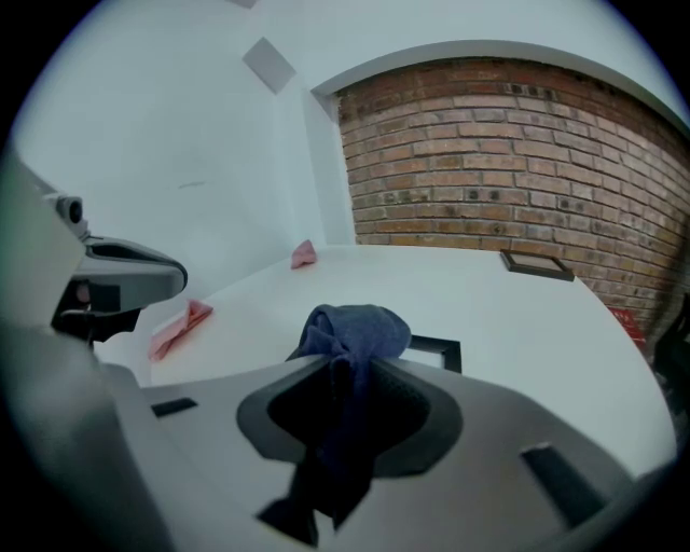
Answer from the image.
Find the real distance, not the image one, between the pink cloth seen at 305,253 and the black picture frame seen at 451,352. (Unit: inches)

Around 16.5 inches.

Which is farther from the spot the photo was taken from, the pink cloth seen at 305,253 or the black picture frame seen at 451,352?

The pink cloth.

